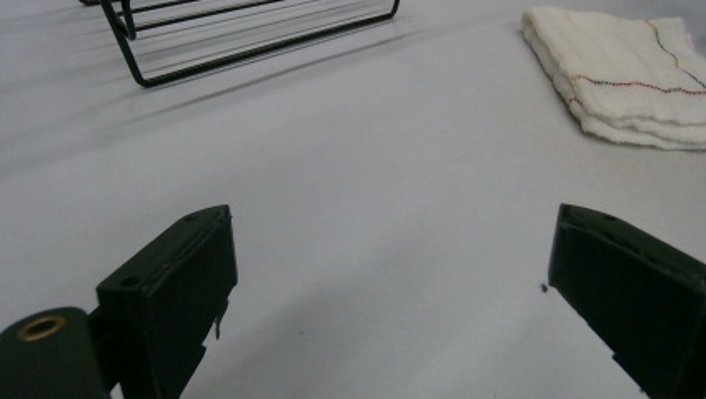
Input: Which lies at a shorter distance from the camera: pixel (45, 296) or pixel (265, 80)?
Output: pixel (45, 296)
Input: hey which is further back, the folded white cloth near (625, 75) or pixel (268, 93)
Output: folded white cloth near (625, 75)
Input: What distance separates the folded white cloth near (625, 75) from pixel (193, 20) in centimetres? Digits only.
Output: 30.0
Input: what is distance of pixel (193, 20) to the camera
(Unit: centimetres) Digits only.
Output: 24.8
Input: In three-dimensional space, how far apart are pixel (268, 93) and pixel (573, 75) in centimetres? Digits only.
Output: 20.0
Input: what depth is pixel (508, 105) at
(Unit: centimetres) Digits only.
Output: 23.3
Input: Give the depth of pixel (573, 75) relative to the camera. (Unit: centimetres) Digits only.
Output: 23.9
